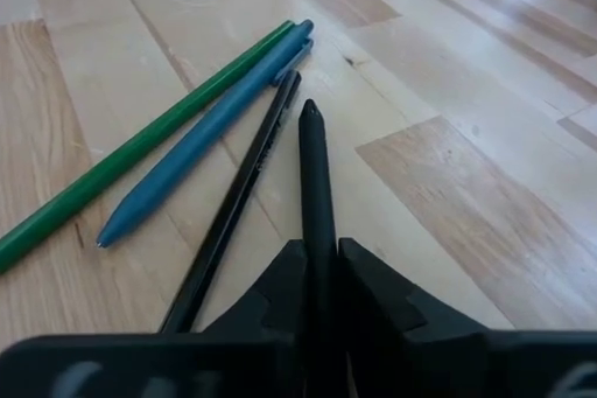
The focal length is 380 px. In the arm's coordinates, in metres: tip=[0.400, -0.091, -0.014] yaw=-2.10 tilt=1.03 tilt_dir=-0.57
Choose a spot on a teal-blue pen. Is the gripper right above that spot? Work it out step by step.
Teal-blue pen: at (201, 153)
Where the gripper would land: (319, 257)
Offset right in the picture ≈ -0.038 m
Offset up in the picture ≈ 0.035 m
Picture right, in the arm's axes = (cos(yaw), sin(yaw)) = (cos(-2.10), sin(-2.10)) = (-0.505, -0.863)
Picture up, in the arm's axes = (-sin(yaw), cos(yaw)) = (0.863, -0.505)
Move = offset right × picture right + offset up × picture up = -0.038 × (-0.505, -0.863) + 0.035 × (0.863, -0.505) = (0.049, 0.015) m
Target = tip + move = (0.400, -0.091) + (0.049, 0.015) = (0.449, -0.076) m
Length of the move = √(0.049² + 0.015²) = 0.051 m
Lined up (within 0.02 m)? 0.051 ≥ 0.02, so no
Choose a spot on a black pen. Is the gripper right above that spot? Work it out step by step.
Black pen: at (313, 216)
Where the gripper would land: (319, 257)
Offset right in the picture ≈ -0.002 m
Offset up in the picture ≈ 0.009 m
Picture right, in the arm's axes = (cos(yaw), sin(yaw)) = (cos(-2.10), sin(-2.10)) = (-0.505, -0.863)
Picture up, in the arm's axes = (-sin(yaw), cos(yaw)) = (0.863, -0.505)
Move = offset right × picture right + offset up × picture up = -0.002 × (-0.505, -0.863) + 0.009 × (0.863, -0.505) = (0.009, -0.003) m
Target = tip + move = (0.400, -0.091) + (0.009, -0.003) = (0.409, -0.094) m
Length of the move = √(0.009² + (-0.003)²) = 0.009 m
Lined up (within 0.02 m)? 0.009 < 0.02, so yes
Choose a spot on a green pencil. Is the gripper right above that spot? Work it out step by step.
Green pencil: at (121, 155)
Where the gripper would land: (319, 257)
Offset right in the picture ≈ -0.061 m
Offset up in the picture ≈ 0.029 m
Picture right, in the arm's axes = (cos(yaw), sin(yaw)) = (cos(-2.10), sin(-2.10)) = (-0.505, -0.863)
Picture up, in the arm's axes = (-sin(yaw), cos(yaw)) = (0.863, -0.505)
Move = offset right × picture right + offset up × picture up = -0.061 × (-0.505, -0.863) + 0.029 × (0.863, -0.505) = (0.056, 0.038) m
Target = tip + move = (0.400, -0.091) + (0.056, 0.038) = (0.456, -0.053) m
Length of the move = √(0.056² + 0.038²) = 0.068 m
Lined up (within 0.02 m)? 0.068 ≥ 0.02, so no
